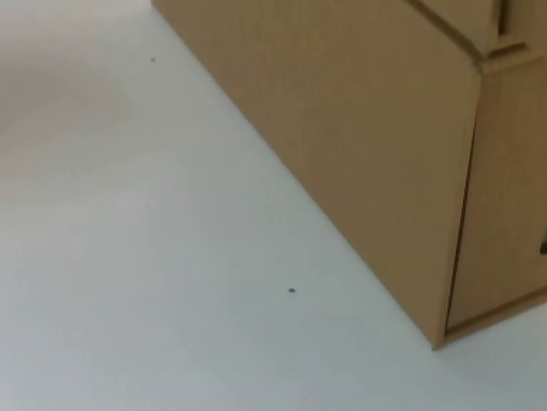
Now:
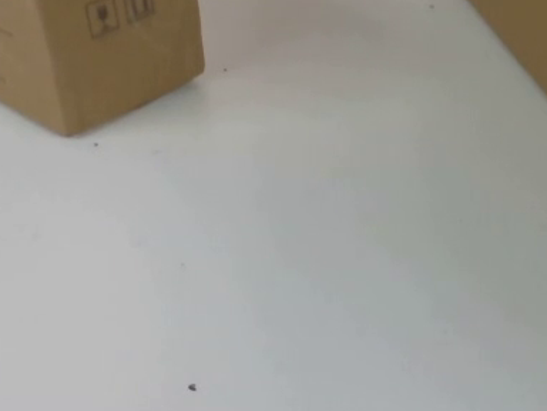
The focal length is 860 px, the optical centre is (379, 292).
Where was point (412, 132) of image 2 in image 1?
[148, 213]
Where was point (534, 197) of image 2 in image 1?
[269, 266]
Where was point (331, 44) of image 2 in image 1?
[56, 122]
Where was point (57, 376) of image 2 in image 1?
out of view
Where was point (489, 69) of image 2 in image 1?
[215, 126]
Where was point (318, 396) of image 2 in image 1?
out of view
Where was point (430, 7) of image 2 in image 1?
[152, 60]
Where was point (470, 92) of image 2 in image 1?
[200, 156]
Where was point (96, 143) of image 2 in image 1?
out of view
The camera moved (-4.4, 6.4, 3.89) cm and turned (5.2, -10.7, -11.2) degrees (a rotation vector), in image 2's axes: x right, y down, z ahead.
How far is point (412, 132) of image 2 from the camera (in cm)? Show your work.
Match in image 1: (148, 213)
Lens distortion: small
With the camera's turn undone = (148, 213) rotated by (-5.2, 10.7, 11.2) degrees = (325, 266)
Parallax in y = 266 - 132 = 134 px
Pixels from centre = 266 - 292 = -26 px
Depth = (focal length · move down - pixels from centre · move ahead) / parallax = (860 · 6.4 - (-26) · 3.89) / 134 = (5504 - (-101.14)) / 134 = 5605.14 / 134 = 41.8 cm
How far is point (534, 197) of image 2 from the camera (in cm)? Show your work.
Match in image 1: (269, 266)
Lens distortion: small
With the camera's turn undone = (269, 266) rotated by (-5.2, 10.7, 11.2) degrees = (429, 339)
Parallax in y = 339 - 197 = 142 px
Pixels from centre = 339 - 292 = 47 px
Depth = (focal length · move down - pixels from centre · move ahead) / parallax = (860 · 6.4 - 47 · 3.89) / 142 = (5504 - 182.83) / 142 = 5321.17 / 142 = 37.5 cm
